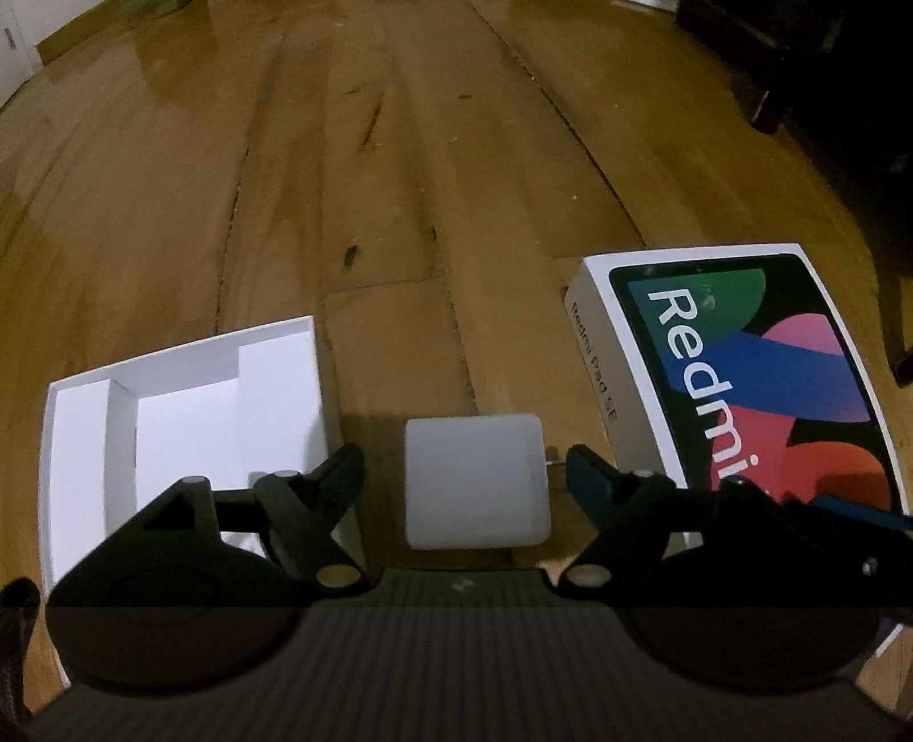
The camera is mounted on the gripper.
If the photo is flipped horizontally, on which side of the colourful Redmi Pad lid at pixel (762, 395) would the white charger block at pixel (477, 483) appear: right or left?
right
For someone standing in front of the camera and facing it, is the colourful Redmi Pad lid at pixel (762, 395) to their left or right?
left
